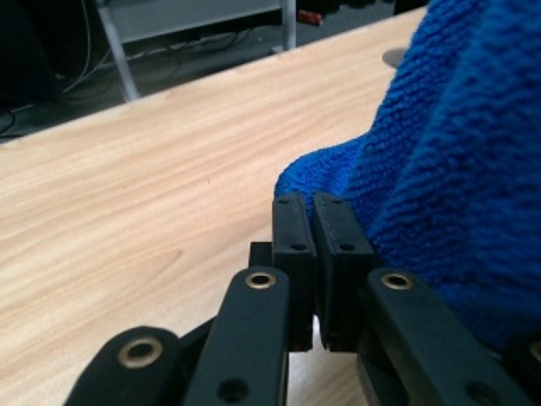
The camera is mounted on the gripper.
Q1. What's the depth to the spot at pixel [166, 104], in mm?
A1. about 311 mm

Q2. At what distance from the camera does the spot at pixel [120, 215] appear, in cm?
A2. about 22.4 cm

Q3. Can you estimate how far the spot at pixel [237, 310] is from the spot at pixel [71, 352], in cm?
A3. about 14.4 cm

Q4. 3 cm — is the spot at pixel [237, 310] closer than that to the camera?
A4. no

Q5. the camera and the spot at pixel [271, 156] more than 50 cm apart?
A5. no

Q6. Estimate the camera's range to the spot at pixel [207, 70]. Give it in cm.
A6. about 167.0 cm

